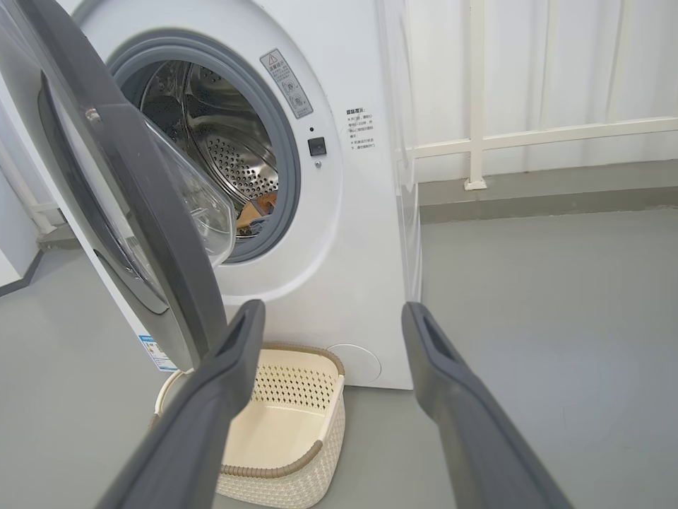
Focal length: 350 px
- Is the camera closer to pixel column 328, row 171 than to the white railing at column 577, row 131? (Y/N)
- Y
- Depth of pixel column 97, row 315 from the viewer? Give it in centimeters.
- Around 106.3 centimeters
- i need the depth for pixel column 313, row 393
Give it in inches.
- Around 23.7 inches
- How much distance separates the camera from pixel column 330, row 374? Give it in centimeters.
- Around 55.9 centimeters
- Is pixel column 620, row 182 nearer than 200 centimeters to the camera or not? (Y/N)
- Y
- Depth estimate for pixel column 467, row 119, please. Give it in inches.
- Around 42.3 inches
